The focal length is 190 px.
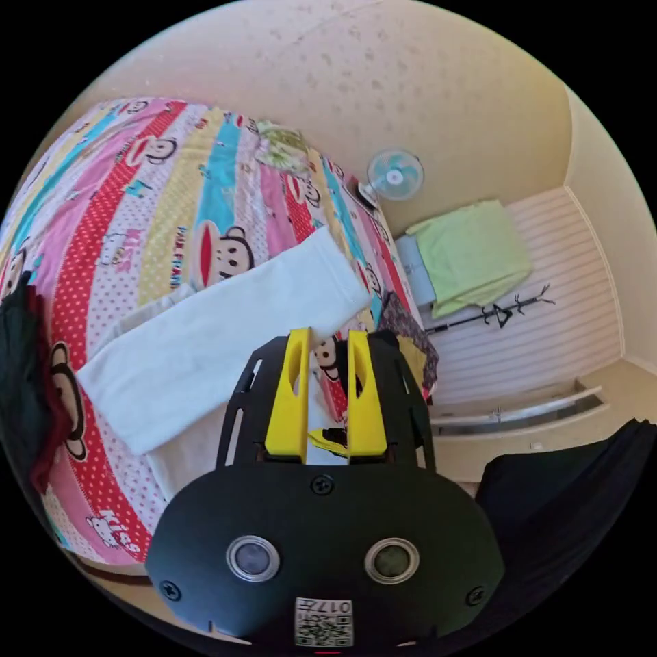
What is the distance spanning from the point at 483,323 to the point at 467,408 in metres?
1.17

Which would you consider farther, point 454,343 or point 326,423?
point 454,343

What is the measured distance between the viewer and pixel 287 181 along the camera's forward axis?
67.6 centimetres

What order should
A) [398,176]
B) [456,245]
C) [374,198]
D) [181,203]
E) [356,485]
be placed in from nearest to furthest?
[356,485], [181,203], [398,176], [374,198], [456,245]

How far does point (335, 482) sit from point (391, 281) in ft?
3.66

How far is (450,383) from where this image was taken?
2.35 metres

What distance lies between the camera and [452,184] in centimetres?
130.6

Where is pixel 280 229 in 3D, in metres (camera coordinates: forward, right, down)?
(0.585, -0.173, -0.358)

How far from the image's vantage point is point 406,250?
6.774 feet

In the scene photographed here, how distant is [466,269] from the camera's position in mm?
1687

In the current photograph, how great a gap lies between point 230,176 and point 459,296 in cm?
221.1

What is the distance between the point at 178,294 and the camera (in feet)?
1.01

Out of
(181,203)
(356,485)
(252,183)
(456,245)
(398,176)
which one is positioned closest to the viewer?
(356,485)

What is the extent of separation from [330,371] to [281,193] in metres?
0.71

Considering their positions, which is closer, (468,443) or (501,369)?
(468,443)

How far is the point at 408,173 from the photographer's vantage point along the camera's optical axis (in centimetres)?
90.7

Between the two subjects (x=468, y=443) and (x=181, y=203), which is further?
(x=468, y=443)

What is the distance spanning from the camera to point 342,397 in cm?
57.2

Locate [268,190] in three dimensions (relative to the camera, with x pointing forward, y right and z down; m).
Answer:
(0.593, -0.243, -0.553)

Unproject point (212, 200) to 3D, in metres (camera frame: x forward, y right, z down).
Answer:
(0.413, -0.347, -0.392)

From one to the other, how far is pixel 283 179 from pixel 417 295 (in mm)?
1800

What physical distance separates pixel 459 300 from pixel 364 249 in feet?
5.11

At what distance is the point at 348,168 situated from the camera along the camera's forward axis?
1.13 metres
